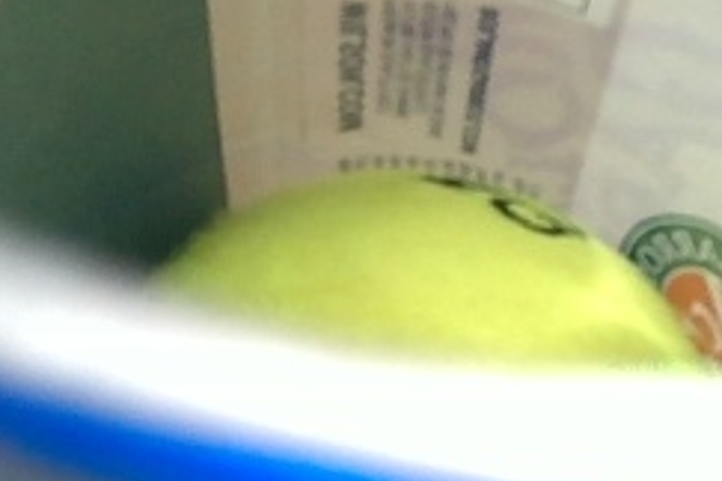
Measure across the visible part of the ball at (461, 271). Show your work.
Actual size ≈ 7.2 cm
Opposite edges: (200, 234), (665, 300)
Size in the image = √((665 - 200)² + (300 - 234)²) = 470 px
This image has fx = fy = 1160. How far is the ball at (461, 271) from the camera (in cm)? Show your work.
Distance = focal length × actual size / size in the image = 1160 × 7.2 / 470 = 17.8 cm
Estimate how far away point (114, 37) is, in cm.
16.4
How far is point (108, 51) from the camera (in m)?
0.164
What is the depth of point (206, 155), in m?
0.181
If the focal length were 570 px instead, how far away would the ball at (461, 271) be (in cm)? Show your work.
Distance = focal length × actual size / size in the image = 570 × 7.2 / 470 = 8.7 cm
